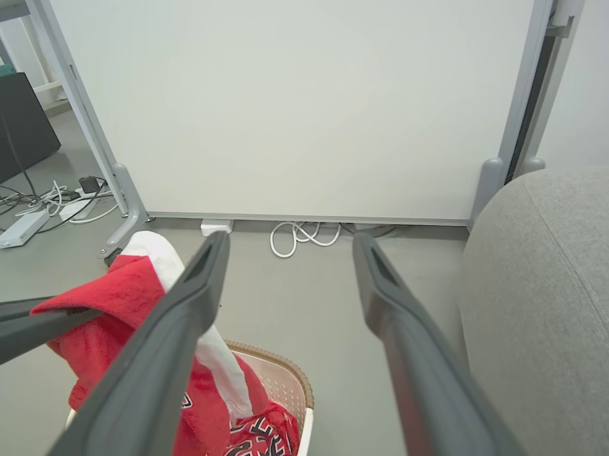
The range from the camera to the red jersey seen at (261, 437) is 391 mm.
In this image, the depth of the point at (215, 54) is roughly 640 mm.
The point at (253, 294) and the red jersey seen at (261, 437) sit about 372 mm from each other.
Comparing the point at (30, 231) and the point at (121, 394), the smaller distance from the camera belongs to the point at (121, 394).
Measured from the camera, the point at (588, 88) is 553 mm away.
